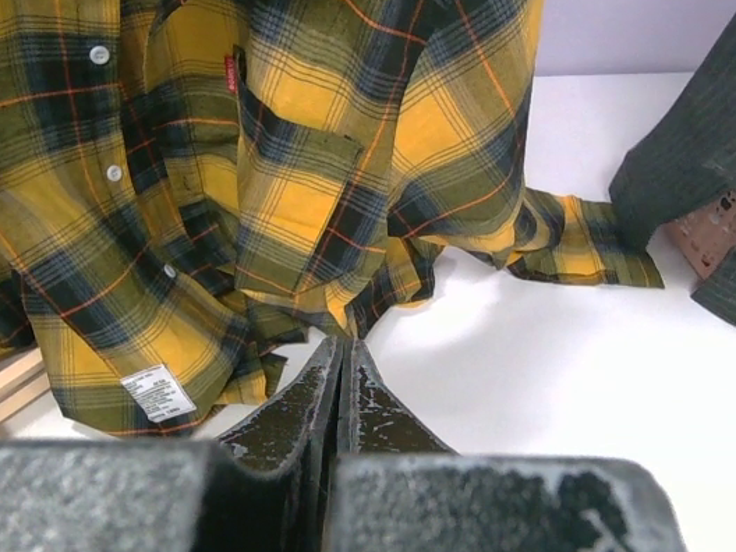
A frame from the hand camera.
Which one's further back, point (271, 266) or point (318, 321)?
Options: point (271, 266) | point (318, 321)
Answer: point (318, 321)
Which one's further back, point (531, 333) or point (223, 392)?
Options: point (531, 333) | point (223, 392)
Answer: point (531, 333)
Which one's further back, point (333, 81) or point (588, 453)?
Options: point (588, 453) | point (333, 81)
Answer: point (588, 453)
what depth is point (187, 126) at
Options: 18.1 centimeters | 38.3 centimeters
Answer: 38.3 centimeters
